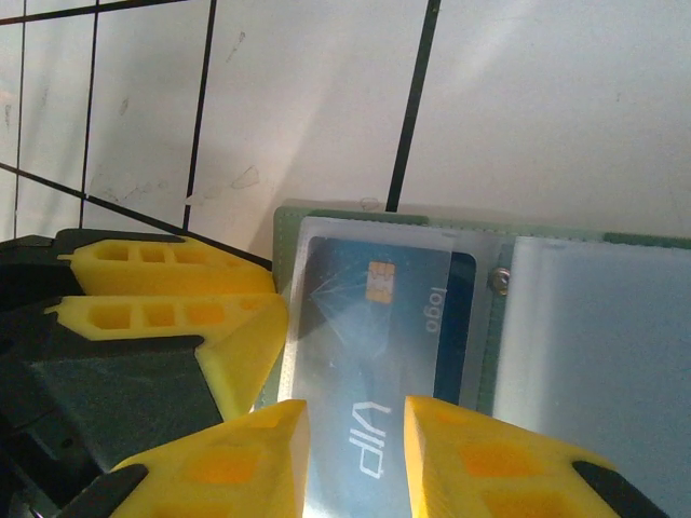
Input: Let me know the depth of the spot at pixel x=569, y=193. I need it in centimetres.
Output: 10.0cm
Input: Let me know the depth of the spot at pixel x=296, y=466. I need it in centimetres.
Output: 7.8cm
Input: Let me know the depth of the spot at pixel x=533, y=180. I need it in centimetres.
Output: 10.5cm
Input: Let me know the depth of the spot at pixel x=422, y=72. I need it in centimetres.
Output: 12.0cm
Input: Let me know the depth of the spot at pixel x=18, y=36. I need it in centimetres.
Output: 28.3cm
Input: Let me know the depth of the spot at pixel x=302, y=158. I need it in centimetres.
Output: 14.7cm
Input: What distance separates the spot at pixel x=400, y=407 from the camera? I need it in centimetres.
Output: 11.6cm
